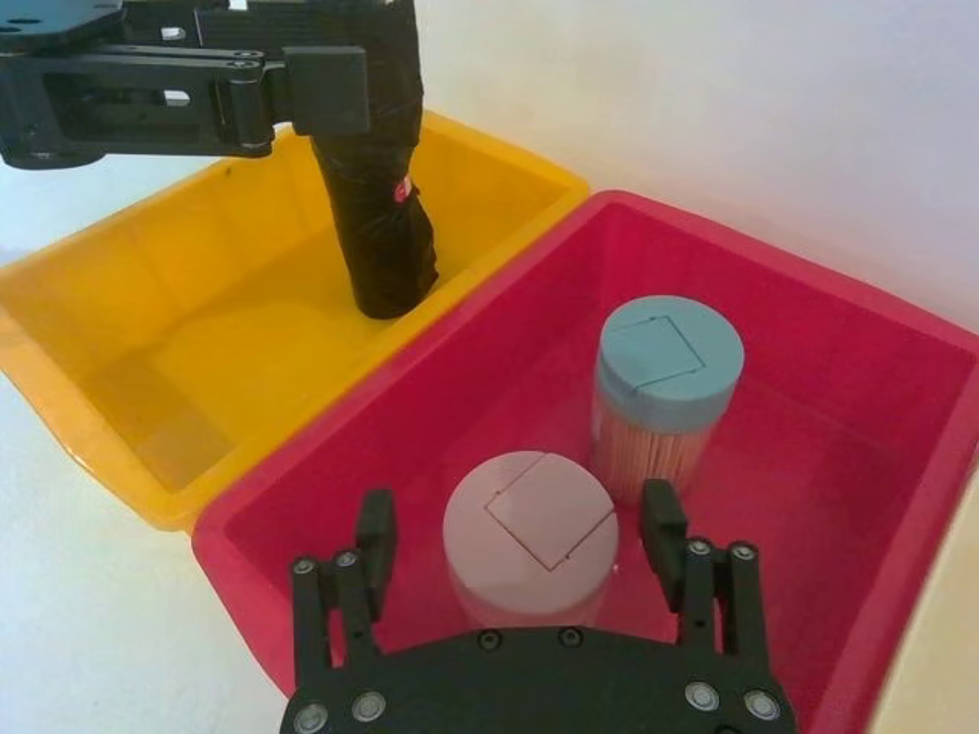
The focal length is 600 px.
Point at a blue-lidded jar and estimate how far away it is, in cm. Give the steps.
Position in the image: (664, 383)
Edge pixels: (597, 397), (728, 403)
Span in the image = √((728 − 597)² + (403 − 397)²) = 131 px
Actual span ≈ 4.7 cm
Depth = focal length × actual span / span in the image = 600 × 4.7 / 131 = 21.5 cm
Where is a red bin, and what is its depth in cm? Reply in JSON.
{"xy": [858, 506], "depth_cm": 26.8}
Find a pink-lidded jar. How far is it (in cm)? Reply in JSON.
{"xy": [531, 526], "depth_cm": 16.8}
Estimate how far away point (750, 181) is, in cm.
31.4
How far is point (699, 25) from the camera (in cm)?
28.7
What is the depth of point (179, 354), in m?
0.346
